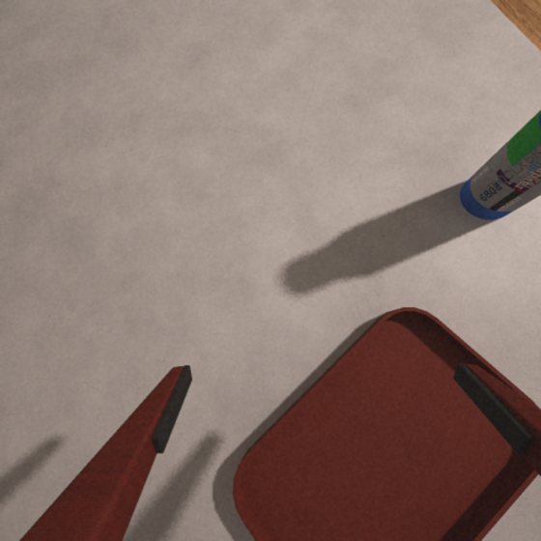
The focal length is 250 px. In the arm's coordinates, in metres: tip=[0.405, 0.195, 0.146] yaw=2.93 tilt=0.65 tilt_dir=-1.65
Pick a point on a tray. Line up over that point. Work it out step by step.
Tray: at (384, 447)
Spot straight below the gripper: (313, 353)
Gap right in the image ≈ 0.047 m
Gap up in the image ≈ -0.065 m
Image right, in the arm's axes = (cos(yaw), sin(yaw)) = (cos(2.93), sin(2.93)) = (-0.978, 0.210)
Image up, in the arm's axes = (-sin(yaw), cos(yaw)) = (-0.210, -0.978)
Move = gap right × image right + gap up × image up = 0.047 × (-0.978, 0.210) + (-0.065) × (-0.210, -0.978) = (-0.032, 0.073) m
Goal = tip + move = (0.405, 0.195) + (-0.032, 0.073) = (0.373, 0.268) m
Distance to move = √((-0.032)² + 0.073²) = 0.080 m
Lined up already (within 0.02 m)? 0.080 ≥ 0.02, so no
